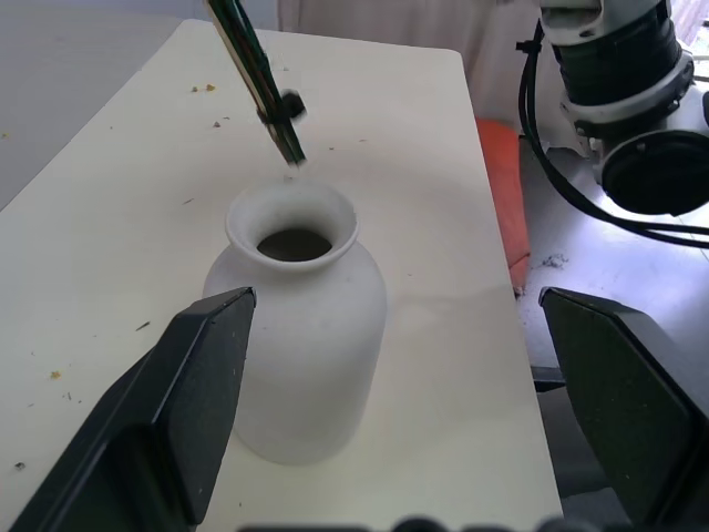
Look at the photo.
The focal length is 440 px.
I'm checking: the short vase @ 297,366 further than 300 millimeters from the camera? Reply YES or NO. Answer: NO.
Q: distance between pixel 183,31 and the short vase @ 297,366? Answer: 649 millimeters.
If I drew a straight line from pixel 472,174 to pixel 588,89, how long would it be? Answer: 172 millimeters.
